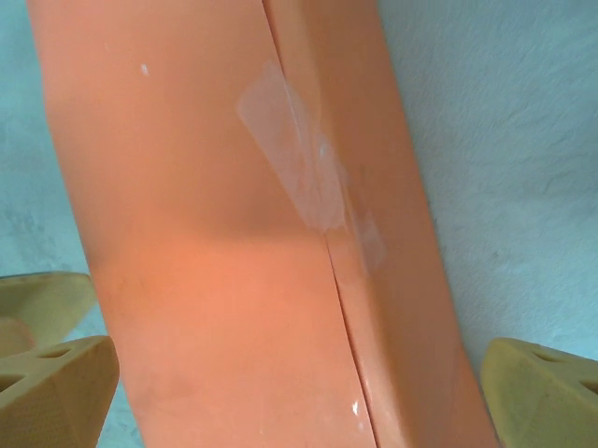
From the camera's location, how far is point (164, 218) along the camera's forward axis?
13.7 cm

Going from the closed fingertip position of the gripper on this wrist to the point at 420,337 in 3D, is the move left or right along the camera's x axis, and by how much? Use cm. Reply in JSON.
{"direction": "right", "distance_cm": 4.0}

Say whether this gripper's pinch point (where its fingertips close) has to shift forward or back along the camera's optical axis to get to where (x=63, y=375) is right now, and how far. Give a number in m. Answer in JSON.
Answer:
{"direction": "back", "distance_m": 0.019}

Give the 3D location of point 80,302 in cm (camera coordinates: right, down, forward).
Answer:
(-12.5, 4.7, 21.1)

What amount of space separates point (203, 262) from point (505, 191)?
11.3 centimetres

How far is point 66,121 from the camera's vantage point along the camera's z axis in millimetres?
164

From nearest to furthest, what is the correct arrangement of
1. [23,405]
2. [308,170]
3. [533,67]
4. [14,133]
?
1. [23,405]
2. [308,170]
3. [533,67]
4. [14,133]

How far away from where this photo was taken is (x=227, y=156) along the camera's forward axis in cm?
11.5

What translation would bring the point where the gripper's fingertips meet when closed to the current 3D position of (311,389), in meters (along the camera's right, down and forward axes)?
(0.004, 0.019, 0.021)

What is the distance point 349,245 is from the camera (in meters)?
0.099

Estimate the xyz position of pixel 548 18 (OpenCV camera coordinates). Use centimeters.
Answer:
(8.2, -6.7, 11.9)

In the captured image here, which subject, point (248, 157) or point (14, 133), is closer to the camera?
point (248, 157)

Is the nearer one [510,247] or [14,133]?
[510,247]

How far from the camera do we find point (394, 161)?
5.14 inches

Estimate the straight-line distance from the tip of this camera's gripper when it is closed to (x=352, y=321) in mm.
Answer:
18

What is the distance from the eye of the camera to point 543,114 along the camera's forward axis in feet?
0.409

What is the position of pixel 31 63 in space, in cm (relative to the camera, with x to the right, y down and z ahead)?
(-23.4, -13.9, 32.2)

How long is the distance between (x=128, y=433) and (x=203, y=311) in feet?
0.990

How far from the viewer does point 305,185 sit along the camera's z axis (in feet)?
0.336

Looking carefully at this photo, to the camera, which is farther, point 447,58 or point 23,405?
point 447,58

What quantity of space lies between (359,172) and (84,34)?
0.123m

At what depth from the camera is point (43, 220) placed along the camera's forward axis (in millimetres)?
368

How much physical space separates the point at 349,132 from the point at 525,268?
8.8 centimetres

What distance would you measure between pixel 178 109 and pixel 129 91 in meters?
0.027

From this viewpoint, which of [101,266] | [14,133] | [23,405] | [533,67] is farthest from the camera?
[14,133]

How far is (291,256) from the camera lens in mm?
109

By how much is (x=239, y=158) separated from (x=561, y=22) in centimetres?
11.2
